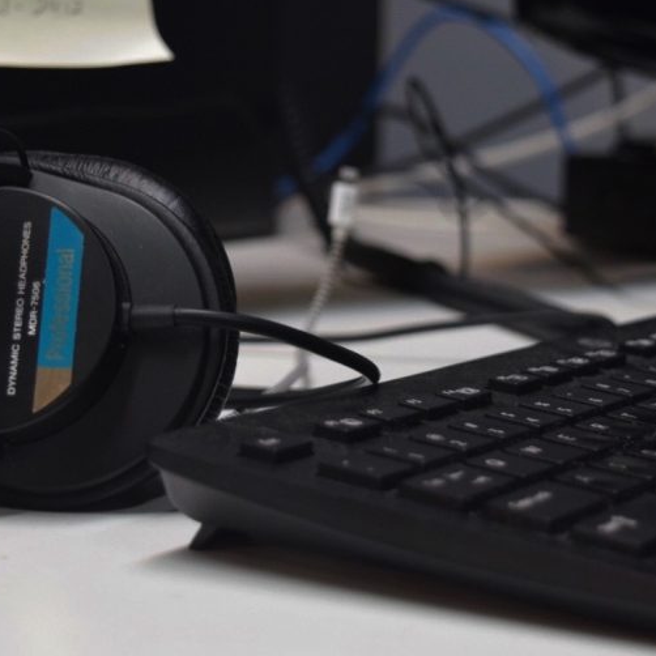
**Question:** Of the black headphone ear cup at (113, 379) and the black cable at (450, 324), which is a longer way from the camera?
**Answer:** black cable

**Question:** How wide should I open the fingers to get around the headphone cable at (252, 328) in centimetres? Leave out the unit.
**Answer:** 0.4

**Question:** Along the viewing direction, how far away is the blue cable at (400, 62) in centimetres? Leave out the unit.
**Answer:** 115.5

**Question:** Please tell me the depth of the white cord at (329, 269) as seen from the camera. Report lengths in centimetres. Leave out the unit.
**Answer:** 68.7

**Question:** Depth of the headphone cable at (252, 328) from the viewer in centimetres? Leave out the unit.
**Answer:** 47.8

